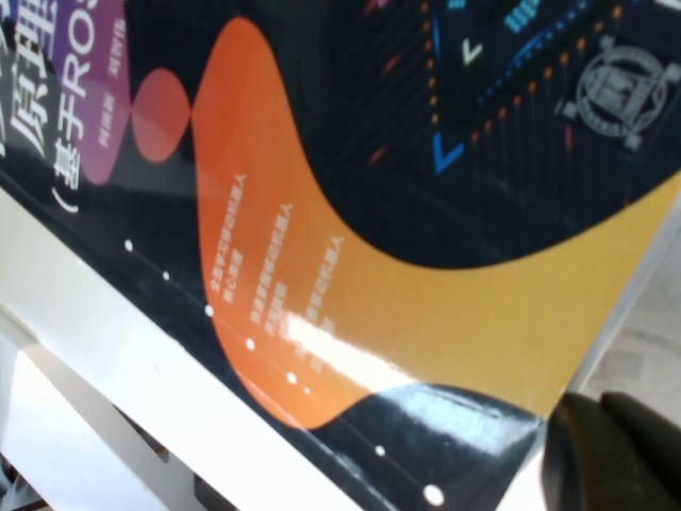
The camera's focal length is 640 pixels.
Is the gap between the camera and the point at [614, 439] smaller than 200 mm? Yes or no? -> yes
The point at [664, 461] — depth? Reply in plain English. -> I'd estimate 92 mm.
Measure how far the point at [614, 439] and the point at [526, 139] are from each other. Reply in plain English. -> 48 mm
Estimate the distance from the camera to the point at [446, 300]. Reply in plain English. -> Roughly 122 mm.
